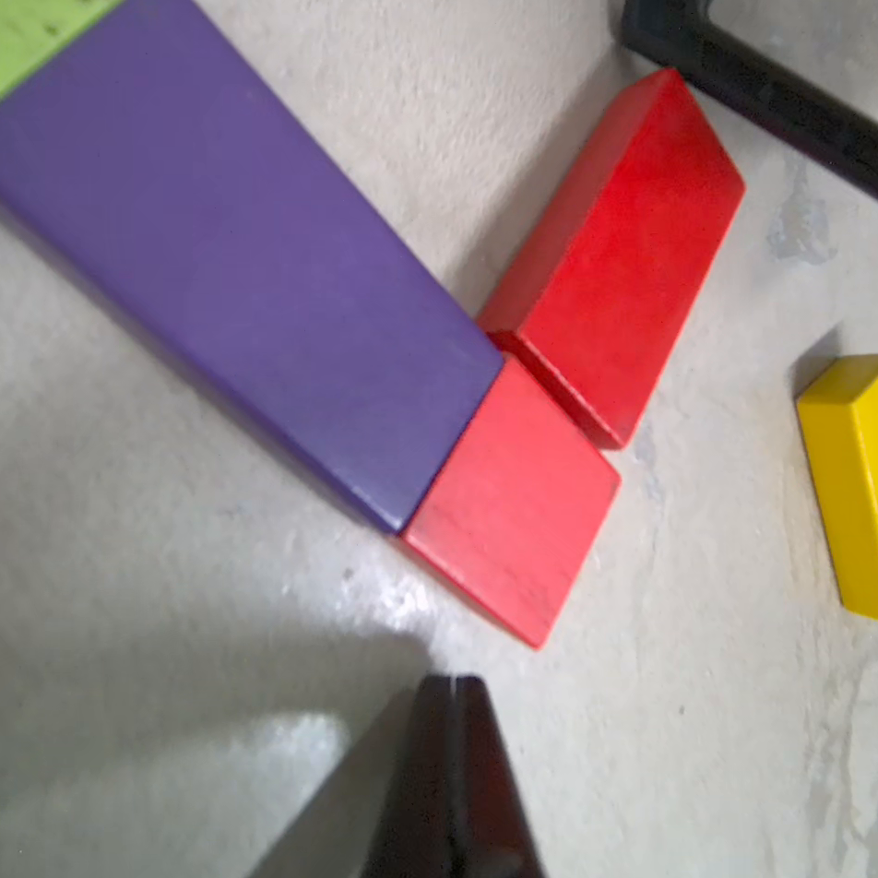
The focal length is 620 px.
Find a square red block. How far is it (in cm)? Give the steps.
Position in the image: (512, 506)
Edges: (467, 596), (573, 423)
Size in the image = sqrt((573 - 467)^2 + (596 - 423)^2) = 203 px
True size ≈ 3.0 cm
Distance from the camera = focal length * true size / size in the image = 620 * 3.0 / 203 = 9.2 cm
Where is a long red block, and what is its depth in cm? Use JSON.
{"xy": [618, 252], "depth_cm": 10.6}
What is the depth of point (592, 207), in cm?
10.3
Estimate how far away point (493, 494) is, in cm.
8.8
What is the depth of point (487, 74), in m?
0.107
